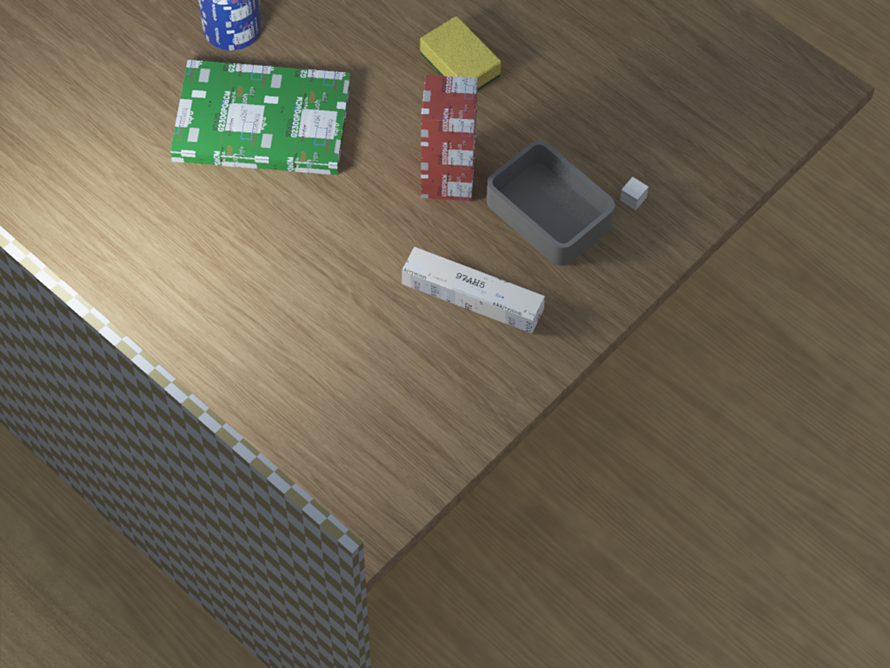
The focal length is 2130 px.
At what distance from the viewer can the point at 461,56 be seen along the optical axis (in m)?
3.15

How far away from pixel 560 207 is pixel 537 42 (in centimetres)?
30.0

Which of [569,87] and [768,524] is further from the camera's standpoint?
[768,524]

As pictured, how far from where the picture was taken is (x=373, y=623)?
3404 mm

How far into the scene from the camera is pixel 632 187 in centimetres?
305.3

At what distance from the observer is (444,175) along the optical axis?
3018mm

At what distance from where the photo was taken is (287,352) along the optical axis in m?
2.95

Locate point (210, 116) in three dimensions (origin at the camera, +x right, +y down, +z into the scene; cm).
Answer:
(-34.2, -31.7, 311.2)

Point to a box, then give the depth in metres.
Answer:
(448,136), 2.935 metres

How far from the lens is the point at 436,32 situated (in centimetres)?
317.6

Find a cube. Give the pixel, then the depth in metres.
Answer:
(634, 193), 3.048 metres

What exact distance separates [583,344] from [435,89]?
16.07 inches

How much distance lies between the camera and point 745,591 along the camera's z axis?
3.44 meters

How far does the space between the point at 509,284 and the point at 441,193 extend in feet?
0.63

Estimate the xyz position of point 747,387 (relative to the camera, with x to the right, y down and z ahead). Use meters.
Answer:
(0.514, 0.091, 3.622)

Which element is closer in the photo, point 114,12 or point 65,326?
point 65,326

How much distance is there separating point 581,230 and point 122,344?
2.202 ft

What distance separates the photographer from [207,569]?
10.553 ft
